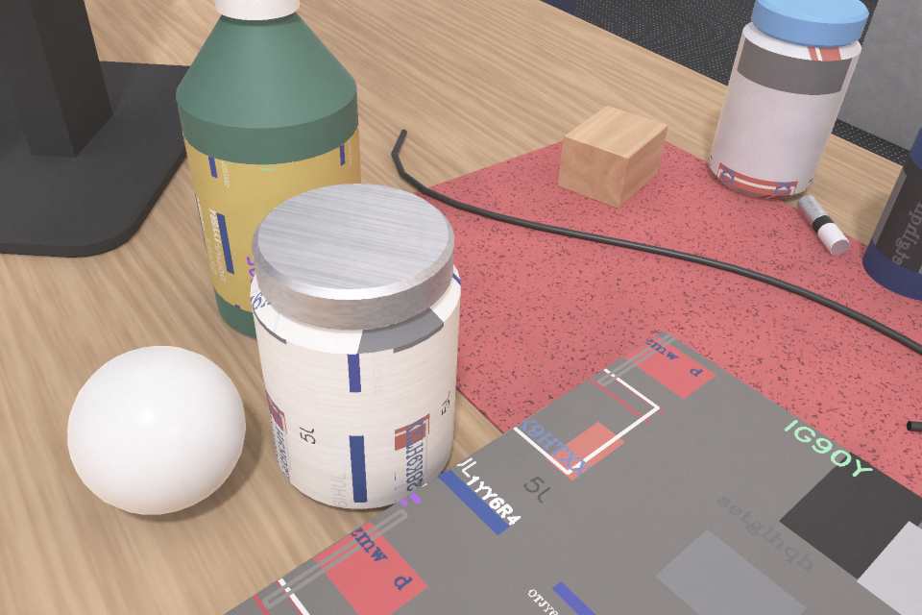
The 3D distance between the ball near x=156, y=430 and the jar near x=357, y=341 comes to 0.071 m.
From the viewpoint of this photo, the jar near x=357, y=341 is 0.230 m away.
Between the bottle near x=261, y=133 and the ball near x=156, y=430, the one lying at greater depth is the bottle.
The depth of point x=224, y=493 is 0.286 m.
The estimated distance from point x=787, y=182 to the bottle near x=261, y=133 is 0.303 m.
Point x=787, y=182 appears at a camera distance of 0.447 m.
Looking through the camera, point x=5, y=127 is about 0.473 m away.
